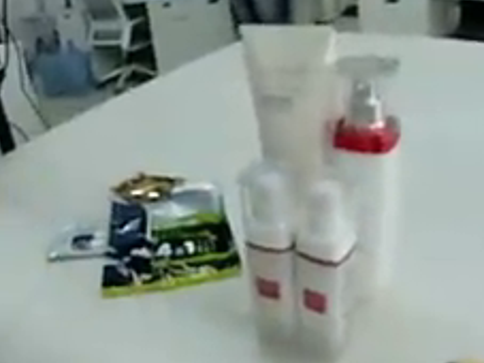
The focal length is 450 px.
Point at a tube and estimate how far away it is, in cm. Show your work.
Location: (288, 60)
Edge pixels: (254, 108), (329, 108)
Size in pixels = 329 - 254 = 75 px
Actual size ~ 4.7 cm
Distance from the camera = focal length * actual size / size in pixels = 450 * 4.7 / 75 = 28.2 cm
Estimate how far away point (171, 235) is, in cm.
39.9
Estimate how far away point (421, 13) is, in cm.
206.6
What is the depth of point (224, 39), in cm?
282.4
